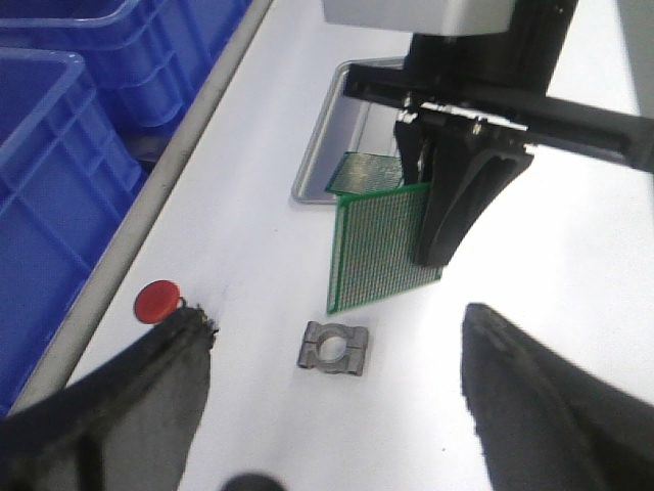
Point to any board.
[381, 252]
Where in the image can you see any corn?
I can't spot any corn.
